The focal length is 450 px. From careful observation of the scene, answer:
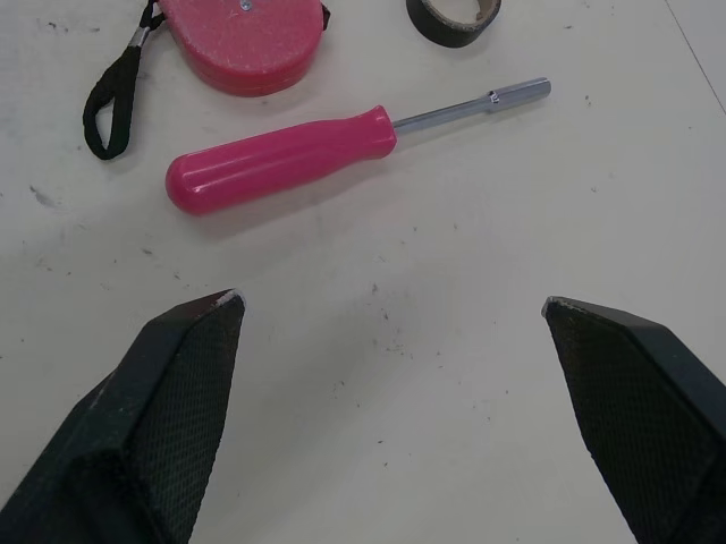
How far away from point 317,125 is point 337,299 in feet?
0.217

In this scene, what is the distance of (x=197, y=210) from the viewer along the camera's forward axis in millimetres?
153

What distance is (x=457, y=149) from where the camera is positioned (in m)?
0.195

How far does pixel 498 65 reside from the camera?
0.206 metres

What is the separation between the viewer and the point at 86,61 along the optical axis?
159mm

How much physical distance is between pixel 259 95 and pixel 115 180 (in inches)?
2.46

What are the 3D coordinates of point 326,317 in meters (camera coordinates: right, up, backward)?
(-0.015, -0.016, -0.172)

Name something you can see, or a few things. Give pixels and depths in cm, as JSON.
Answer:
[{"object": "pink screwdriver", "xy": [284, 155], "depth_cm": 15.7}]

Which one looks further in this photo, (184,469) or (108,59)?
(108,59)

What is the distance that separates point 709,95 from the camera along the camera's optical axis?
243 mm

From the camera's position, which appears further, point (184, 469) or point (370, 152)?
point (370, 152)

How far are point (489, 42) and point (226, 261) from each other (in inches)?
6.19

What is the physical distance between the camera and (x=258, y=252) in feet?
0.549

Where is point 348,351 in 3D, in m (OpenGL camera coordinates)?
(-0.006, -0.029, -0.173)

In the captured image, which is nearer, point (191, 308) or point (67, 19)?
point (191, 308)

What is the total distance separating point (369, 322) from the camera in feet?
0.579

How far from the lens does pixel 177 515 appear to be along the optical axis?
6.6 centimetres
